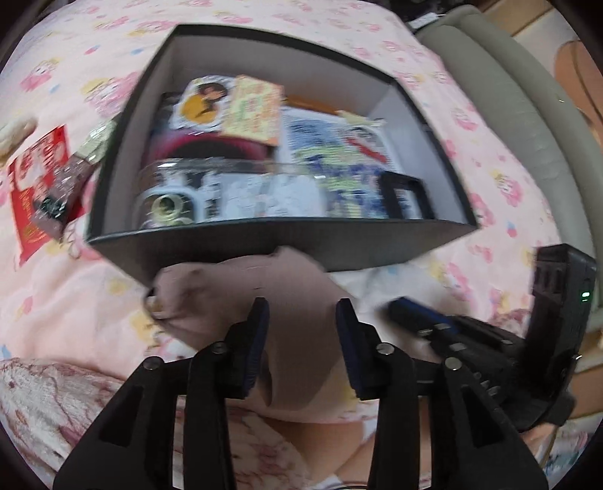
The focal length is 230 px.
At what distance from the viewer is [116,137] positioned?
0.079 meters

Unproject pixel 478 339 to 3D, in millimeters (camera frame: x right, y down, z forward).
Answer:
(148, 77, 139)

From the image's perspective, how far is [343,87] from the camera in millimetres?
244

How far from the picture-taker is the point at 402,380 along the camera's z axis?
0.059 metres

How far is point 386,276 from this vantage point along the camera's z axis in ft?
0.746

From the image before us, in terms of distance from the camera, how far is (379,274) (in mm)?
225

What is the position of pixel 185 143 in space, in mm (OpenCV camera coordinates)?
(-91, -83, 156)

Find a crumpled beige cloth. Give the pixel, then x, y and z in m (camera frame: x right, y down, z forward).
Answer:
(271, 279), at (-0.015, 0.017, 0.120)

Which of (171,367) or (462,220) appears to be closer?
(171,367)

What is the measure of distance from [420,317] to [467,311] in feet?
0.527

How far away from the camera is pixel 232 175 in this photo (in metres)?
0.158

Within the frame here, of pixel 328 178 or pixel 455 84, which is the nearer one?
pixel 328 178

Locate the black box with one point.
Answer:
(226,245)

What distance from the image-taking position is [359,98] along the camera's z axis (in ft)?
0.866

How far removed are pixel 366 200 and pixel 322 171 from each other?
0.052 m

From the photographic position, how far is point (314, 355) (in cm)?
12.1

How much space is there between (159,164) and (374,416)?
0.909 ft

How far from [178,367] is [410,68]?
774mm

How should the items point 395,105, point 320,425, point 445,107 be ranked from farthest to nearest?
point 445,107
point 395,105
point 320,425
